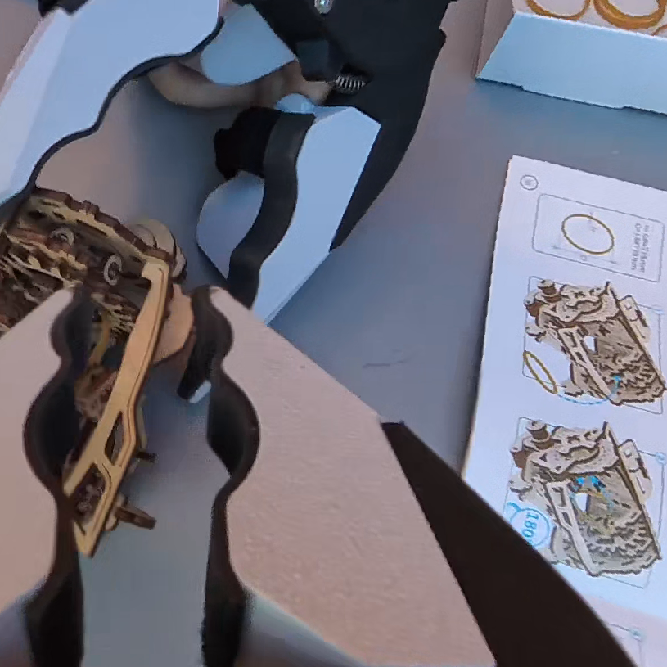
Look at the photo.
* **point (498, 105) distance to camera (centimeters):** 29
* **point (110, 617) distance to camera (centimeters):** 19
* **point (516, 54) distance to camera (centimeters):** 28
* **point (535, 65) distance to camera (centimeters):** 29
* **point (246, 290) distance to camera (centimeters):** 20
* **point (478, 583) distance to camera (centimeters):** 8
